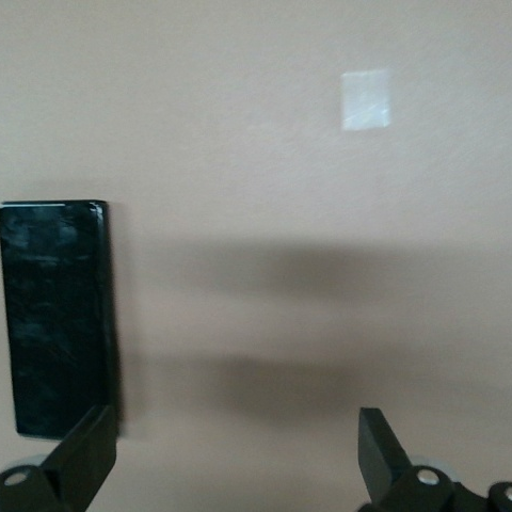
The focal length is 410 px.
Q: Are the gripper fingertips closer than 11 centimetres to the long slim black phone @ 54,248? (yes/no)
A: No.
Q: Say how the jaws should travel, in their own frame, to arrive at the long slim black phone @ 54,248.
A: 11.7 centimetres to the left / 6.2 centimetres up / 9.3 centimetres forward.
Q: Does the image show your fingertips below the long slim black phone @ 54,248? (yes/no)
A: Yes.
